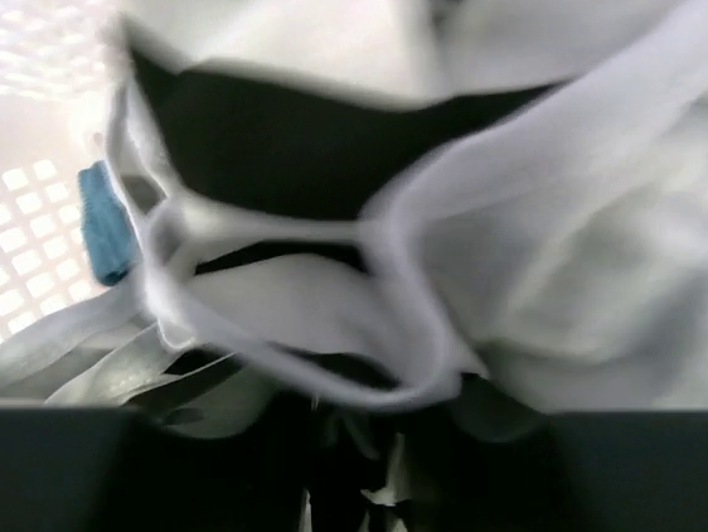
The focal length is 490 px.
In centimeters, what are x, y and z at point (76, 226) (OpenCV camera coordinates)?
(-11.9, -1.7, 21.3)

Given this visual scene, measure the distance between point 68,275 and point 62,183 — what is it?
0.039 m

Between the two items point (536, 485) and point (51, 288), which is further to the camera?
point (51, 288)

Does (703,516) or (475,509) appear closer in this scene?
(703,516)

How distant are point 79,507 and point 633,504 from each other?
3.4 cm

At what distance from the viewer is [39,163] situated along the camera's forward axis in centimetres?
19.8

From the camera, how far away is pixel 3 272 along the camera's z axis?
0.618 feet

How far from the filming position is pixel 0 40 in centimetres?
13.5

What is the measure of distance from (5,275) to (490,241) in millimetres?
181

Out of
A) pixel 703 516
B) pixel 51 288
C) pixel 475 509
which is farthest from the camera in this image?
pixel 51 288

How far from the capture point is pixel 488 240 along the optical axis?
113 millimetres

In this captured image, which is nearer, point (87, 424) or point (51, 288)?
point (87, 424)

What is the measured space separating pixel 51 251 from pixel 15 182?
0.030m

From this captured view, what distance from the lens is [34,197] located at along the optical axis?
7.80 inches

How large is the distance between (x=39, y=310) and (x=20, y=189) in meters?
0.048

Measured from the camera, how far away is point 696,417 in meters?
0.033

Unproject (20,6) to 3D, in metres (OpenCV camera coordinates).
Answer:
(-0.084, -0.065, 0.124)

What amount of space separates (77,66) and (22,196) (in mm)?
63

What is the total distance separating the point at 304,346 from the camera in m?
0.104

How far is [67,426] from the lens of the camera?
3.4 centimetres

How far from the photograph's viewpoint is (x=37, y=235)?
199mm

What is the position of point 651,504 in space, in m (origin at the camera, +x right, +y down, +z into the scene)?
(0.019, 0.015, 0.030)

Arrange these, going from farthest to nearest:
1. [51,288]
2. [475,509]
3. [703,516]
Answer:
[51,288]
[475,509]
[703,516]
